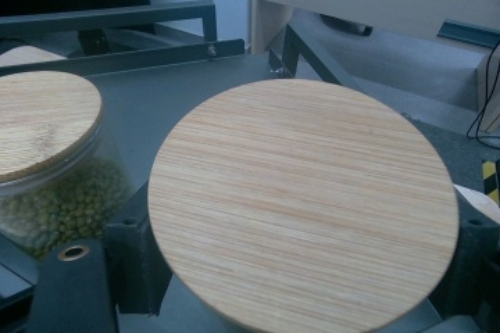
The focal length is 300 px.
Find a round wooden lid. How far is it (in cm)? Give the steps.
Position in the image: (303, 210)
Edge pixels: (149, 205), (456, 205)
Size in pixels = 456 − 149 = 307 px
Physical size ≈ 7.0 cm
Distance = focal length × physical size / size in pixels = 300 × 7.0 / 307 = 6.8 cm
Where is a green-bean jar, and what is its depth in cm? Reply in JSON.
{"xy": [50, 188], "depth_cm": 11.6}
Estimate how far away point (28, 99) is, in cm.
12.6
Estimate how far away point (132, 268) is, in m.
0.074
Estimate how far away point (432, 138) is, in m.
1.344
